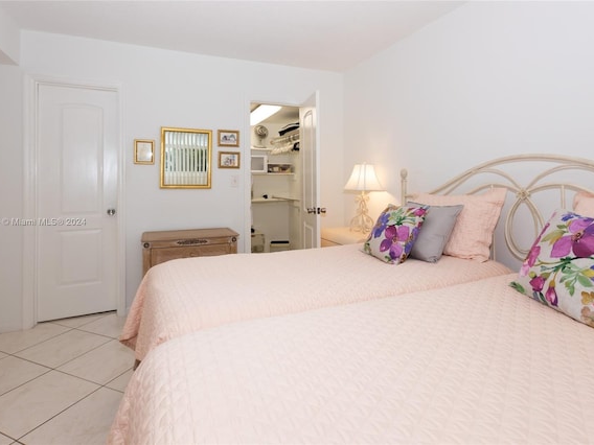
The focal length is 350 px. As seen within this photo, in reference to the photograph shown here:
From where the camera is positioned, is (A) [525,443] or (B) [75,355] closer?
(A) [525,443]

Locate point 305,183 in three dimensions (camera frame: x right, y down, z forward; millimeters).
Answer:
(91, -413, 3675)

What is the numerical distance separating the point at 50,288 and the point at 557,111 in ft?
13.0

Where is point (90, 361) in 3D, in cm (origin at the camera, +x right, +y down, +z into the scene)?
(-140, 95, 231)

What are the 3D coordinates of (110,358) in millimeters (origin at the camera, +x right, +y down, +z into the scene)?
(-1288, 942, 2362)

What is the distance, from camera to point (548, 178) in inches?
78.8

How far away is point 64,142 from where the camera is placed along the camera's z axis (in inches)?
118

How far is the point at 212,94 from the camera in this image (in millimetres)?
3454

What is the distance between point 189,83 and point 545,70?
2.84 m

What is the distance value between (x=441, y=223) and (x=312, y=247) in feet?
5.20

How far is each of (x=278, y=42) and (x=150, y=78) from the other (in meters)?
1.24

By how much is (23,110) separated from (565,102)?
3784 millimetres

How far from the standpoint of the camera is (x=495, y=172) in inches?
89.7

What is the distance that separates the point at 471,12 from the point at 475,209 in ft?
4.70

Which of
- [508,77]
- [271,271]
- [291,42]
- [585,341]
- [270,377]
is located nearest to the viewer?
[270,377]

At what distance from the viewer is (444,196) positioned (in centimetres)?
234

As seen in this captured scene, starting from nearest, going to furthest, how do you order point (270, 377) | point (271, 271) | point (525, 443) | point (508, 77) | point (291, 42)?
point (525, 443) → point (270, 377) → point (271, 271) → point (508, 77) → point (291, 42)

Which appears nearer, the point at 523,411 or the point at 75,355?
the point at 523,411

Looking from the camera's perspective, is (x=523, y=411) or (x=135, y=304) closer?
(x=523, y=411)

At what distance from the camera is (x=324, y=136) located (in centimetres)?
395

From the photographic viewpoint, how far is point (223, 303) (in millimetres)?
1310

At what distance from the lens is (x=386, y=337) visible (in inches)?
41.5

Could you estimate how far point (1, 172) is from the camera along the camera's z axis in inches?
107
